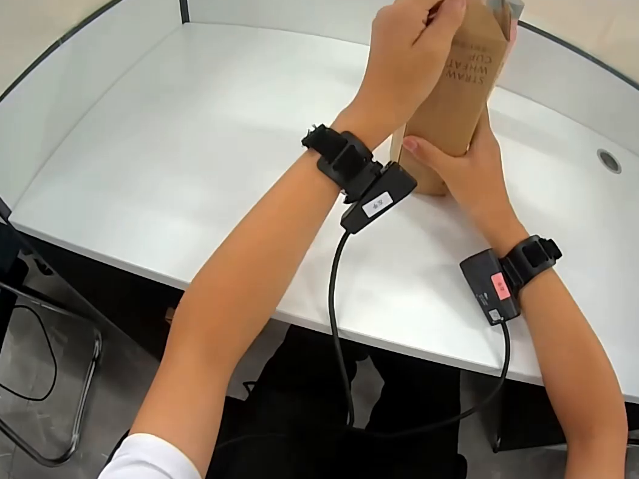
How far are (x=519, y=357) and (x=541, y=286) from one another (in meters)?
0.07

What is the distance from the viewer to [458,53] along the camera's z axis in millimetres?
254

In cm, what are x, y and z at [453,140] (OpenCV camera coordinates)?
(12.6, -9.8, 33.2)

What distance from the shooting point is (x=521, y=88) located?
536 mm

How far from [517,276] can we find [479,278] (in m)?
0.04

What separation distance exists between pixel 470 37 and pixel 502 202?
6.67 inches

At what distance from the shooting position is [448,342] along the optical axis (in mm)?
317

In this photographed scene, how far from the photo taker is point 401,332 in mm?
324

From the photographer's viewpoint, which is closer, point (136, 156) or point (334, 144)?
point (334, 144)

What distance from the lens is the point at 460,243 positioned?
37.3 cm

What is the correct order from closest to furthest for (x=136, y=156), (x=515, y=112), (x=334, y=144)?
(x=334, y=144) → (x=136, y=156) → (x=515, y=112)

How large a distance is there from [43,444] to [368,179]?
1.12 metres

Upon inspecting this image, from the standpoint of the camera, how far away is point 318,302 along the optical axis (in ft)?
1.07

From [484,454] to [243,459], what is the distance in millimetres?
764

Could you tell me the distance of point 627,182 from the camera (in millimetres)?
489

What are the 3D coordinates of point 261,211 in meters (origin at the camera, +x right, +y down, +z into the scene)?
(-0.043, -0.021, 0.278)

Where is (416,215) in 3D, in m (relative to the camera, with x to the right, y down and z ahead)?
(0.103, -0.027, 0.389)

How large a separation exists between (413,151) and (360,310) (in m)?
0.16

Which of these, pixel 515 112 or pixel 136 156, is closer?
pixel 136 156

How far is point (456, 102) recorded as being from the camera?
0.970ft

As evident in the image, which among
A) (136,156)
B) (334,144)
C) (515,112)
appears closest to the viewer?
(334,144)

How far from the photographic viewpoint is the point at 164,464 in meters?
0.19
